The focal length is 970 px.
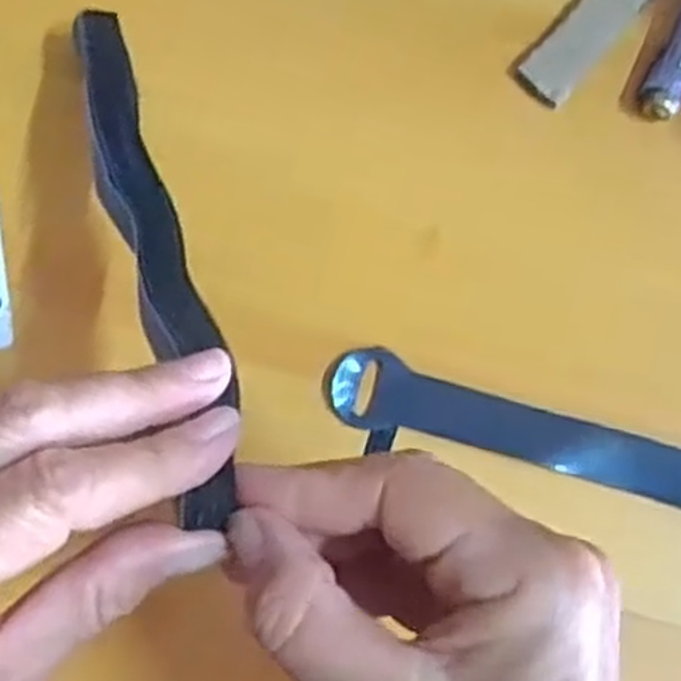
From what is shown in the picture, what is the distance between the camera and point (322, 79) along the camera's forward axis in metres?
0.399

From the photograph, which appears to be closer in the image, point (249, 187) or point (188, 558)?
point (188, 558)

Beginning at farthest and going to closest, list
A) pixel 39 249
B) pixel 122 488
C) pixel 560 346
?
pixel 560 346, pixel 39 249, pixel 122 488

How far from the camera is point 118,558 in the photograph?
22.4cm

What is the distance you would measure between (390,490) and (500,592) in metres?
0.033

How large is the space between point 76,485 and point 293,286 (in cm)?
22.0

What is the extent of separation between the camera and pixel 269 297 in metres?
0.414

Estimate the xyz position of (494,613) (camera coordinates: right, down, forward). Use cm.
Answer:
(3.2, 5.7, 20.1)

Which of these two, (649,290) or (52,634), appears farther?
(649,290)

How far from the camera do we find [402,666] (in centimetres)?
20.4

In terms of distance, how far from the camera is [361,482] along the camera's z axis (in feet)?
0.728

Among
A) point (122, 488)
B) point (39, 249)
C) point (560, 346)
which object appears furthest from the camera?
point (560, 346)

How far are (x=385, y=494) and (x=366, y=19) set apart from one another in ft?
0.798

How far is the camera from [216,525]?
0.233 m

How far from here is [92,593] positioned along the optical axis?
0.221 metres

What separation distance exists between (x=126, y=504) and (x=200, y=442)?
2.3 centimetres

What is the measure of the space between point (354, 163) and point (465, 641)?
9.71 inches

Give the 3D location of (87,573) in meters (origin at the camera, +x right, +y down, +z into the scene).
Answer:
(-0.057, 0.053, 0.222)

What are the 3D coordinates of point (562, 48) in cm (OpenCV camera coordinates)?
(8.3, -10.9, 35.6)

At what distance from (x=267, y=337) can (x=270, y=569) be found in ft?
0.668

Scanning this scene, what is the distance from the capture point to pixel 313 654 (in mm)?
205

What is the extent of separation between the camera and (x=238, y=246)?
0.412 m

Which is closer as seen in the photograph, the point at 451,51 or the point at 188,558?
the point at 188,558
